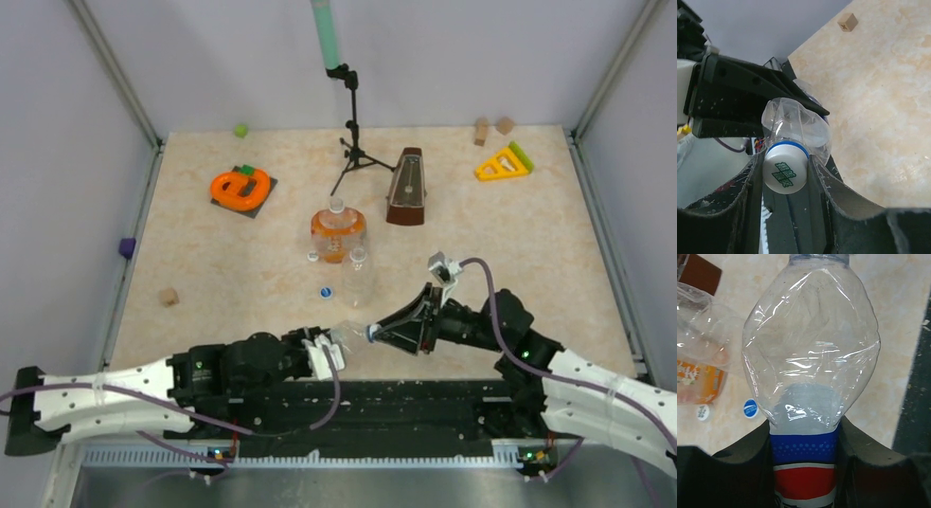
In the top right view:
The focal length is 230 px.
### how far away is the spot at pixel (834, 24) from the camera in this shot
about 62.7 centimeters

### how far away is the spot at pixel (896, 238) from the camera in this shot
about 3.3 centimeters

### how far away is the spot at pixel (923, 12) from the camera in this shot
about 44.5 centimeters

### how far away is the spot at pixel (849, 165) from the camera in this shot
about 36.2 centimeters

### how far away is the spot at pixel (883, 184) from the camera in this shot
about 31.4 centimeters

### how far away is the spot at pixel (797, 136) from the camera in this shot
about 17.7 centimeters

